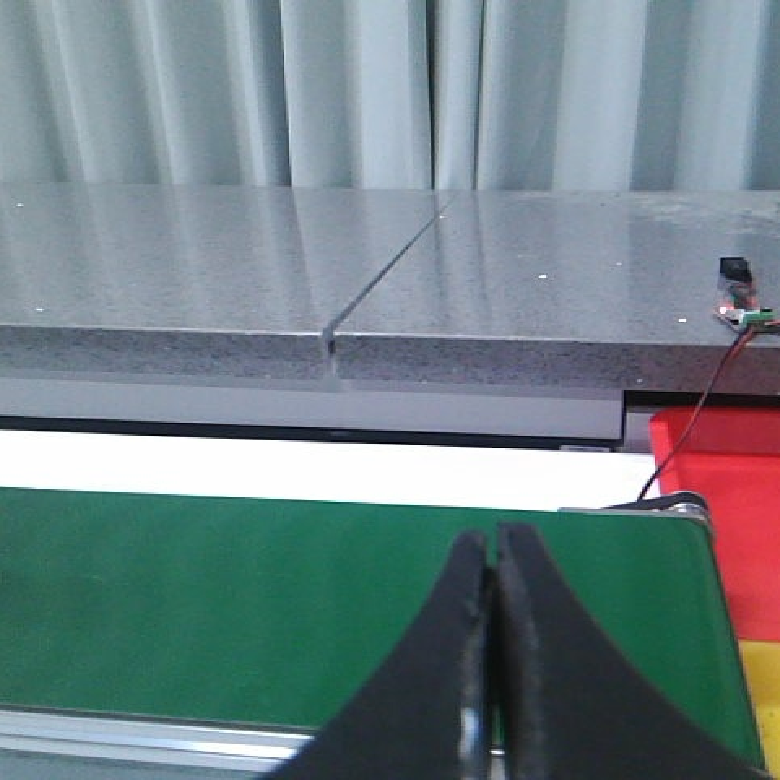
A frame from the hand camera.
- What lateral offset separates the green conveyor belt near (234, 610) from the gripper's fingertips? No need to be exact.
- left by 11 cm
- vertical offset of the green conveyor belt near (234, 610) from the tool axis in the gripper's frame? No need to be exact.
- down by 15 cm
- How much reach is still needed along the approach axis to get level with the green conveyor belt near (234, 610)? No need to be exact.
- ~19 cm
